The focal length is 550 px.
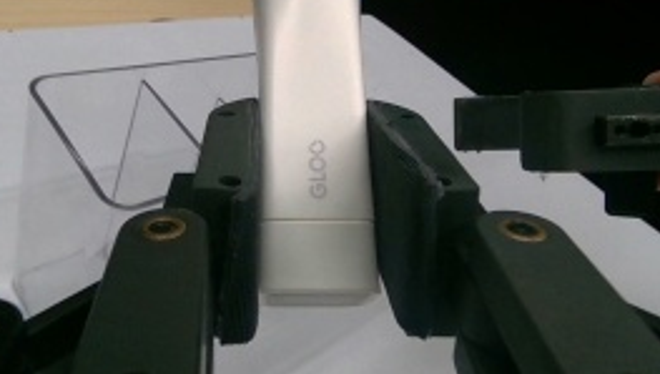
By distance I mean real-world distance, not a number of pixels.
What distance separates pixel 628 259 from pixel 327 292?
425 mm

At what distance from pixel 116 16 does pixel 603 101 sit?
15.54 inches

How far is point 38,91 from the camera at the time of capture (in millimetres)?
161

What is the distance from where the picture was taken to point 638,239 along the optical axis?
480 mm

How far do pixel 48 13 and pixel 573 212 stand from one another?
450 millimetres

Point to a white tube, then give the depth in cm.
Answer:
(312, 94), 9.0 cm

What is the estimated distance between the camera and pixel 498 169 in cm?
46.8

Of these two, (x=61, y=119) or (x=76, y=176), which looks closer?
(x=76, y=176)

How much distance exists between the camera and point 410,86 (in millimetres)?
519

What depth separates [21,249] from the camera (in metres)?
0.20

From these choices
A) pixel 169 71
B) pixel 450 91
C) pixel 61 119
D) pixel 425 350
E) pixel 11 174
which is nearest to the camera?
pixel 61 119

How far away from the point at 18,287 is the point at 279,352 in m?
0.12

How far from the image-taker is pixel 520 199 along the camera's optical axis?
445 mm

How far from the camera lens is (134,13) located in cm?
45.0

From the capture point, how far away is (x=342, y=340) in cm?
27.2

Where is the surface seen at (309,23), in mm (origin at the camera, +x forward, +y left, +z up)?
(93, 4, 28)

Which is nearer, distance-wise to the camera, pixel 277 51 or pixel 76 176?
pixel 277 51

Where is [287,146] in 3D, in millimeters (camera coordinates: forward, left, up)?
(87, 7, 7)
